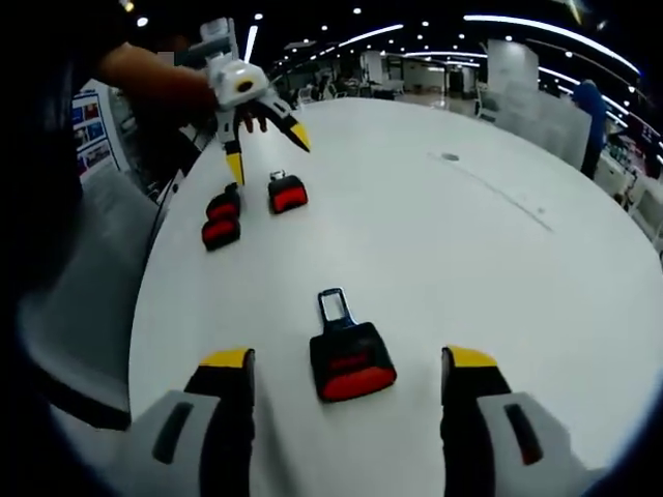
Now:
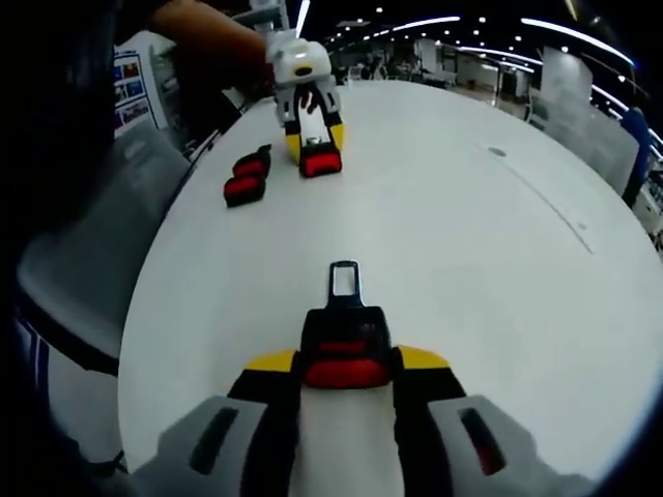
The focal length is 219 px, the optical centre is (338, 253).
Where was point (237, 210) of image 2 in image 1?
[217, 253]
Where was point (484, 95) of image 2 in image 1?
[432, 97]
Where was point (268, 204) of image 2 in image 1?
[246, 243]
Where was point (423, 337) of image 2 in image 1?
[410, 340]
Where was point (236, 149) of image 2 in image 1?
[204, 191]
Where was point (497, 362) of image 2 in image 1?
[482, 348]
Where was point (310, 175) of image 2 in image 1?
[279, 210]
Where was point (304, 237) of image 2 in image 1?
[286, 271]
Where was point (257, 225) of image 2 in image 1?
[239, 265]
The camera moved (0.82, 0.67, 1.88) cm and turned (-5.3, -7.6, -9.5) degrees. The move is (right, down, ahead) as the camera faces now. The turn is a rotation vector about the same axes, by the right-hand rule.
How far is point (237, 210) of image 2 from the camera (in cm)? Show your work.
Same point in image 1: (217, 253)
Lens distortion: too large to triangulate
Depth ≈ 24.8 cm
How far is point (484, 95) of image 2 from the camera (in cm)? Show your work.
Same point in image 1: (432, 97)
Lens distortion: too large to triangulate
Depth ≈ 329.2 cm
